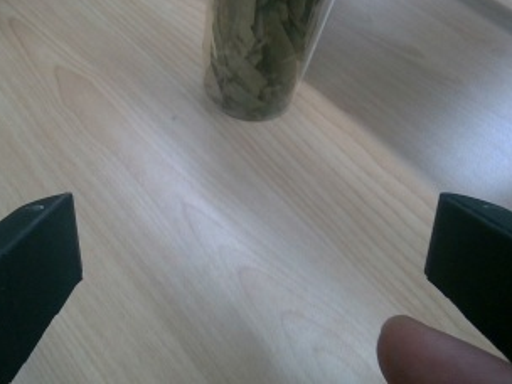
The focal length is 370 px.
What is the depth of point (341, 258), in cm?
20.0
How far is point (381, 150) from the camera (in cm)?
23.8
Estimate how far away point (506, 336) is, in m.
0.074
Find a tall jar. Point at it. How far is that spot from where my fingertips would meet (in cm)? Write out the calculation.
Where the fingertips would meet: pixel (250, 210), depth ≈ 11.2 cm
Tall jar: pixel (268, 14), depth ≈ 17.8 cm
Ahead = object depth - fingertip depth = 17.8 - 11.2 = 6.6 cm
Right of the fingertips ≈ 1.4 cm
Down from the fingertips ≈ -9.1 cm
Total distance = √(ahead² + right² + down²) = √(6.6² + 1.4² + (-9.1)²) = 11.3 cm
